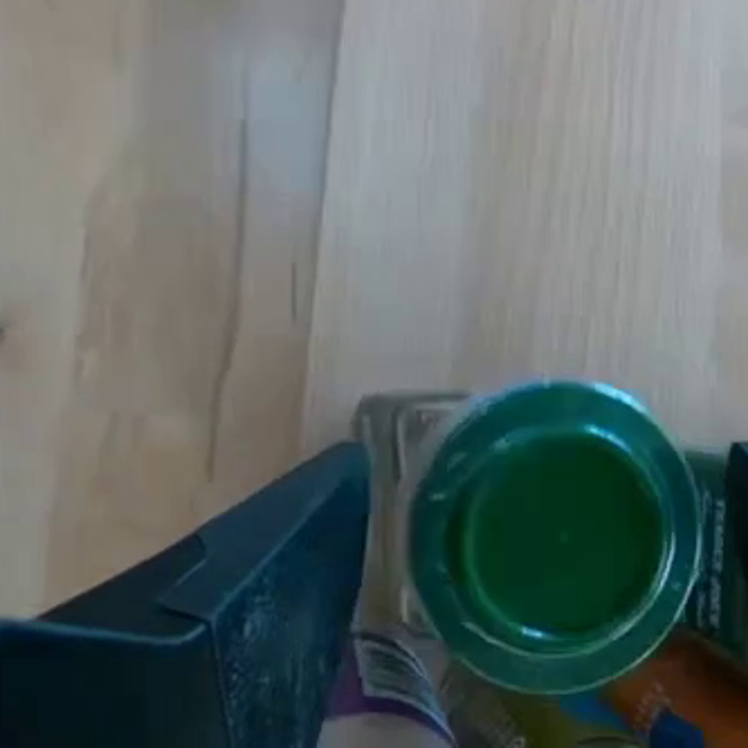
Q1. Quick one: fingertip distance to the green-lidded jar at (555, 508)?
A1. 0.7 centimeters.

